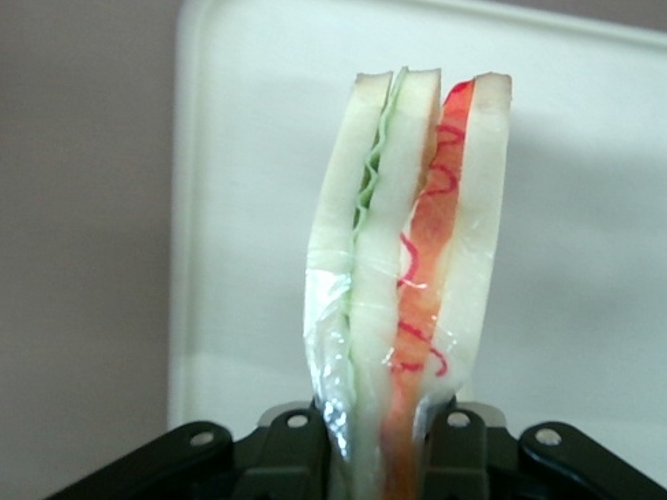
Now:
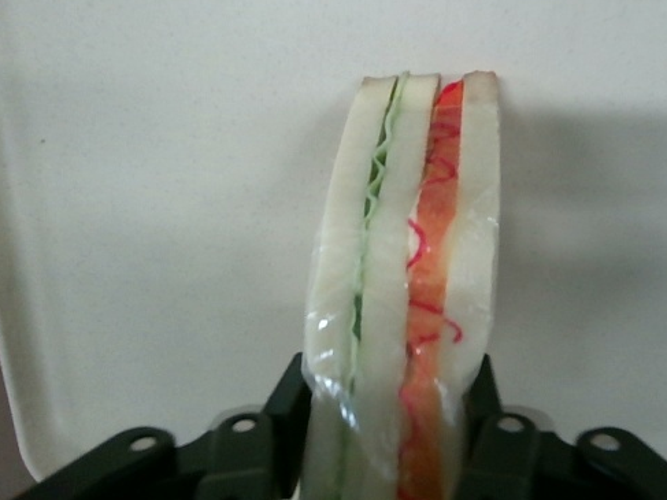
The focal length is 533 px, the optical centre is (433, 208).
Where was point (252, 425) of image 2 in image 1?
on the gripper
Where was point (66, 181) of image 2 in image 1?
[255, 214]
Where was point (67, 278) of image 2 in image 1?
[238, 289]
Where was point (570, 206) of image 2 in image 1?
[641, 270]
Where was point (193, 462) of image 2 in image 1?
on the gripper
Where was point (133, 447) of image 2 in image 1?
on the gripper
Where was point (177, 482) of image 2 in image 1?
on the gripper
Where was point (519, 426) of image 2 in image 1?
on the gripper
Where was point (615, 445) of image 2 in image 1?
on the gripper
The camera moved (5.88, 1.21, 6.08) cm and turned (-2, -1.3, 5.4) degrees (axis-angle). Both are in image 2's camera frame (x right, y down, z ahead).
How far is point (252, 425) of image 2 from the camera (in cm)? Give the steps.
Match in image 1: it moves with the camera, so can't triangulate
Depth by eye ~ 11.5 cm
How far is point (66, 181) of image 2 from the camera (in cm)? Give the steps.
Match in image 1: (255, 214)
Lens distortion: small
With the camera's turn undone = (255, 214) rotated by (2, 1.3, -5.4) degrees = (269, 211)
Shift in x = 269 - 66 = 203 px
Pixels from centre = 269 - 433 = -164 px
Depth = (focal length * move right - pixels from centre * move ahead) / shift = (533 * 5.88 - (-164) * 6.08) / 203 = (3134.04 - (-997.12)) / 203 = 4131.16 / 203 = 20.4 cm
